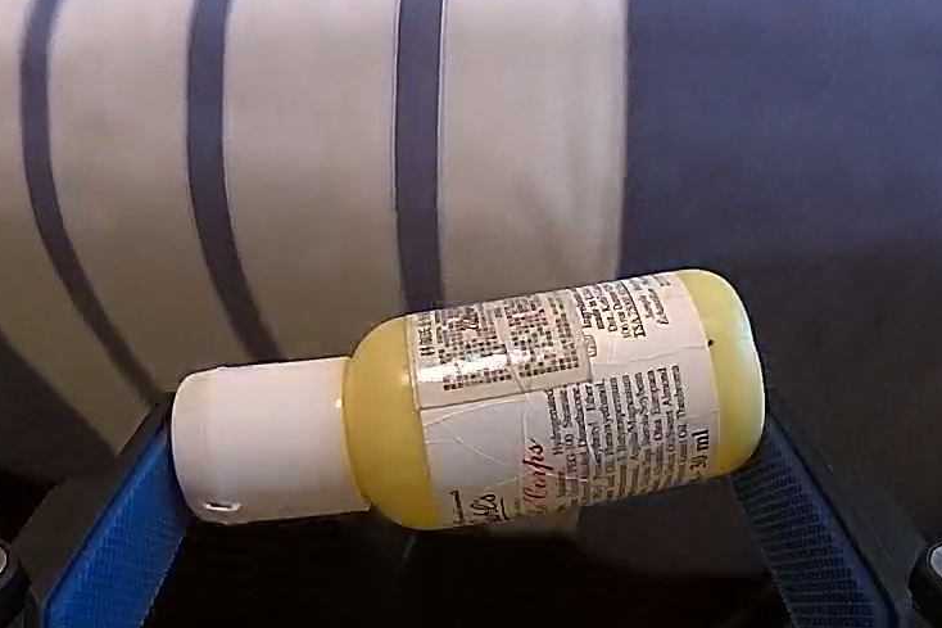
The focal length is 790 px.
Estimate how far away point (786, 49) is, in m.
0.17
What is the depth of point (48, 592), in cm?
6.6
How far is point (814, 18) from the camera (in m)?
0.17
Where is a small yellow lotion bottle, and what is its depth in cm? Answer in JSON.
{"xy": [552, 401], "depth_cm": 9.4}
